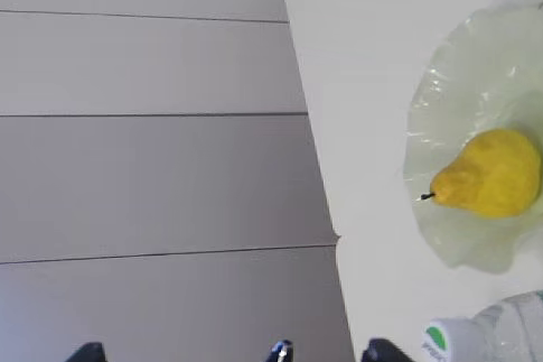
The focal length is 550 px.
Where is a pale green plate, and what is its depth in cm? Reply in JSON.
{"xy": [458, 247], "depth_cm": 51.4}
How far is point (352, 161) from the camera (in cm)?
84.4
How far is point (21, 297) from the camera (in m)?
1.274
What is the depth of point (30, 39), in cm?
137.5
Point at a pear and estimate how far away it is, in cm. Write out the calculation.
Location: (488, 174)
Edge pixels: (474, 214), (499, 128)
Size in pixels = √((499 - 474)² + (214 - 128)²) = 90 px
True size ≈ 7.4 cm
Depth = focal length × true size / size in pixels = 550 × 7.4 / 90 = 45.2 cm
